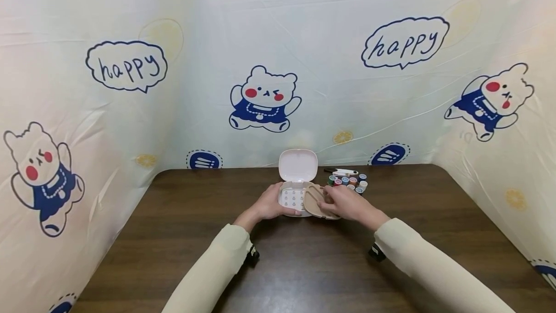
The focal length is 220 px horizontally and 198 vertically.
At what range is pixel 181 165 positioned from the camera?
774 mm

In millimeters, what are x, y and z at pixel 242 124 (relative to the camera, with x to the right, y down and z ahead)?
(-104, -105, 637)

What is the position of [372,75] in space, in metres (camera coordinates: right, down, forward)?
(0.231, -0.218, 0.521)

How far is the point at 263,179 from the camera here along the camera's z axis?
73.3 cm

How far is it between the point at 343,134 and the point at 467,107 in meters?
0.361

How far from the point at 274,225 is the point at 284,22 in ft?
1.756

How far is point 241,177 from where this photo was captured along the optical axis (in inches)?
29.60

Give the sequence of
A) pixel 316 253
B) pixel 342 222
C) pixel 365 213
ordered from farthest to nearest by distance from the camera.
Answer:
pixel 342 222, pixel 316 253, pixel 365 213

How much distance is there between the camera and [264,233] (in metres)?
0.566

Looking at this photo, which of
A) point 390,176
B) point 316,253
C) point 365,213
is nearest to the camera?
point 365,213

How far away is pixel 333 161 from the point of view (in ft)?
2.418

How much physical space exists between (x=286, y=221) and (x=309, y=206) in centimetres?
8.5

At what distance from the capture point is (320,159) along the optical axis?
0.725m

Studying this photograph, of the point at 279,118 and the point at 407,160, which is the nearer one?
the point at 279,118

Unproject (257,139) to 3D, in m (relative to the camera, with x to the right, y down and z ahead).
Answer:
(-0.063, -0.058, 0.679)

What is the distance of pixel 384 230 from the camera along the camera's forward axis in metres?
0.422

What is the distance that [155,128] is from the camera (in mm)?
617

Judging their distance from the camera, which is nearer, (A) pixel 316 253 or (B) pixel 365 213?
(B) pixel 365 213

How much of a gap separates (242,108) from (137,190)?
0.460 meters

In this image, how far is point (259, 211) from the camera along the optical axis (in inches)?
19.60

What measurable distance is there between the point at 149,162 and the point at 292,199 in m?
0.456

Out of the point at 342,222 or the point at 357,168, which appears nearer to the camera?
the point at 342,222

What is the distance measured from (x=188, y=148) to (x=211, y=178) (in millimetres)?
138
